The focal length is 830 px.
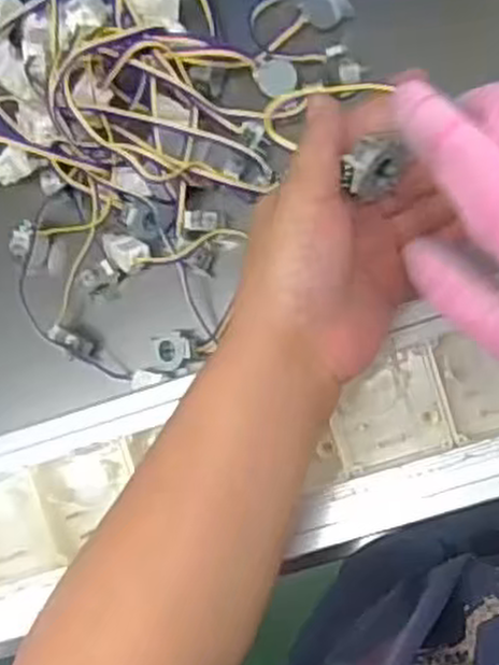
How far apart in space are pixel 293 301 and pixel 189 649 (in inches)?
5.36

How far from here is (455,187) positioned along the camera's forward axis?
0.925ft

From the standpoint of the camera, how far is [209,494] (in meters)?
0.308

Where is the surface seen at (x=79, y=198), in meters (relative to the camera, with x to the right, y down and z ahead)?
(-0.107, -0.082, 0.564)

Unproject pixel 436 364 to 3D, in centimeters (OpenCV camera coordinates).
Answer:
(8.5, 1.5, 37.4)

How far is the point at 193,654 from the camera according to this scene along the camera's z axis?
0.309 m

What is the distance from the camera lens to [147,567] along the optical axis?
1.007 ft

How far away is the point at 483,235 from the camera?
280 mm

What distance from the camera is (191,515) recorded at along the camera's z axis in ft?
1.006

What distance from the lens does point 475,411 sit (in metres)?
0.383

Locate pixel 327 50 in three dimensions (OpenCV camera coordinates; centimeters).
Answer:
(5.0, -17.1, 54.2)

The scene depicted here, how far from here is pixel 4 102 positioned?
0.570 meters

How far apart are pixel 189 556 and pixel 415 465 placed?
13.1cm

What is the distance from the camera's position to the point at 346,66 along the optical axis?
1.755 feet
